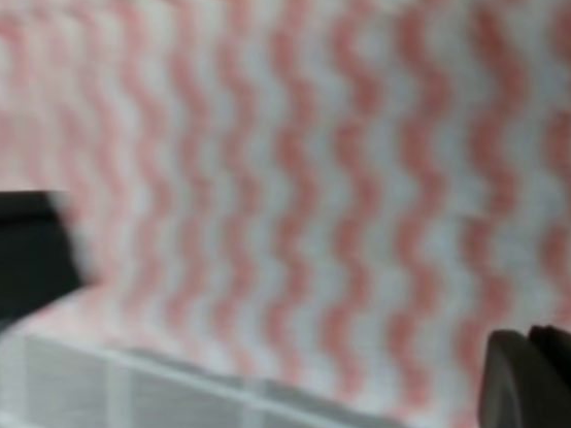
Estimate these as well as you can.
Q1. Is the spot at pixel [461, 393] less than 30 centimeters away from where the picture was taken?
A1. Yep

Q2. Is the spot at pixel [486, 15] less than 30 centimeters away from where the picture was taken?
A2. Yep

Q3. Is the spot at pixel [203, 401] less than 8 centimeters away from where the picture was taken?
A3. Nope

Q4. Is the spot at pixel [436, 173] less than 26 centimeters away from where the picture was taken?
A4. Yep

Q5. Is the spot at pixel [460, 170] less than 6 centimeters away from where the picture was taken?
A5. Nope

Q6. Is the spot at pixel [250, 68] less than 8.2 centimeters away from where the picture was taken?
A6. Nope

